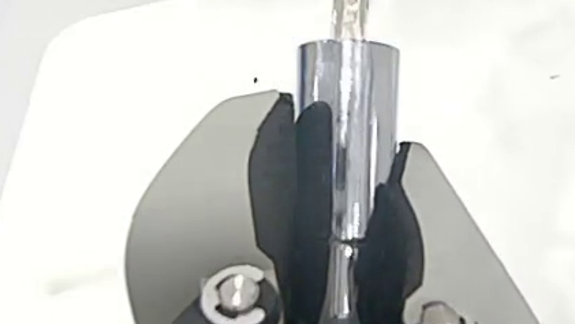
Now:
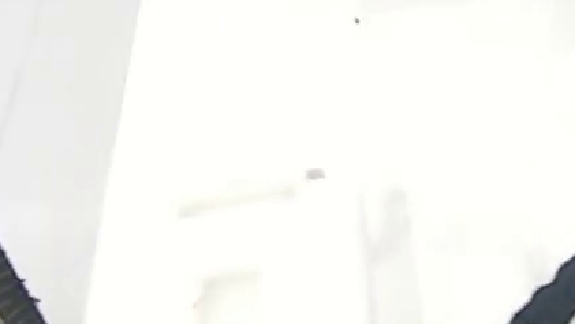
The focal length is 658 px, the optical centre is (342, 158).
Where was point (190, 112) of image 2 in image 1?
[81, 178]
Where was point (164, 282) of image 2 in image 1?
out of view
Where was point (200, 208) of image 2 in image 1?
[73, 283]
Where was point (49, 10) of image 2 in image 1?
out of view
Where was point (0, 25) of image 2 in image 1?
out of view
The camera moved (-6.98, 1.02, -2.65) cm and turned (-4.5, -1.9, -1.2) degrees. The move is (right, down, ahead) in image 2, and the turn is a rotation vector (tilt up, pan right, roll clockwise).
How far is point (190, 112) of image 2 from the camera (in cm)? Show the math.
In image 1: (81, 178)
Lens distortion: small
Corrected for the turn = (81, 178) rotated by (4.5, 1.9, 1.2) degrees = (106, 121)
Parallax in x = 106 - 190 = -84 px
Pixels from centre = 106 - 342 = -236 px
Depth = (focal length * move right - pixels from centre * move ahead) / parallax = (658 * (-6.98) - (-236) * (-2.65)) / (-84) = (-4592.84 - 625.4) / (-84) = -5218.24 / (-84) = 62.1 cm
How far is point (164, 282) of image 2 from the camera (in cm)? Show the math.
In image 1: out of view, so can't triangulate
Estimated depth: about 47.6 cm
